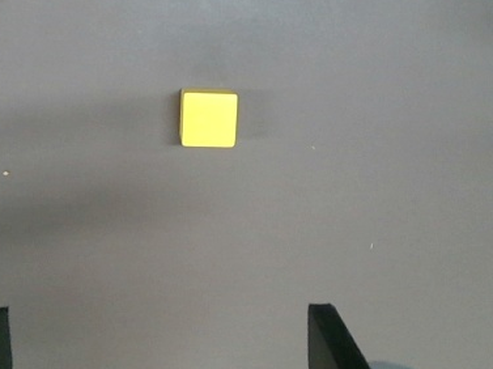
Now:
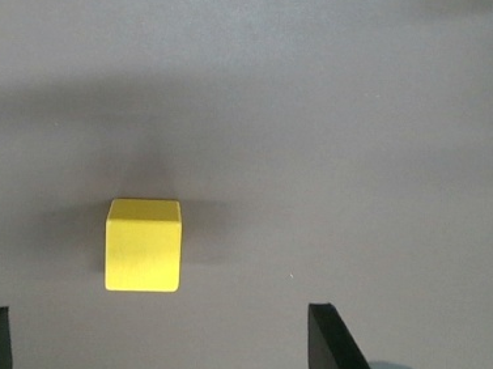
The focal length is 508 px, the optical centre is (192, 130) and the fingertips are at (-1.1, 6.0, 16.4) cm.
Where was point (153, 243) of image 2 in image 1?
[217, 110]
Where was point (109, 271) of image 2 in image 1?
[183, 131]
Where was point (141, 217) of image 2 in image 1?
[207, 92]
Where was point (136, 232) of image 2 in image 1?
[204, 100]
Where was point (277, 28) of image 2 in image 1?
out of view
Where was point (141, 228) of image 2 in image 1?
[208, 96]
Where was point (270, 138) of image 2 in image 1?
[298, 42]
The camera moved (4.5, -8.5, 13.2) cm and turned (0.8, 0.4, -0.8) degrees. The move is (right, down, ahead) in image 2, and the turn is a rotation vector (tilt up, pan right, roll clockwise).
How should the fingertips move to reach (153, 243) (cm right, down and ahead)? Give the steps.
In image 1: (217, 110)
Lens distortion: small
With the camera's turn undone = (217, 110) rotated by (-0.8, -0.4, 0.8) degrees = (214, 117)
Shift in y = 117 - 243 = -126 px
Pixels from centre = 117 - 130 = -13 px
Depth = (focal length * move down - pixels from centre * move ahead) / shift = (508 * (-8.5) - (-13) * 13.2) / (-126) = (-4318 - (-171.6)) / (-126) = -4146.4 / (-126) = 32.9 cm
Right of the camera = (x - centre x) * depth / focal length = (153 - 192) * 32.9 / 508 = -2.5 cm
Down from the camera = (y - centre y) * depth / focal length = (243 - 130) * 32.9 / 508 = 7.3 cm
Offset = (right, down, depth) - fingertips = (-2.5, 7.3, 32.9) - (-1.1, 6.0, 16.4) = (-1.4, 1.3, 16.5) cm
Between the fingers? no
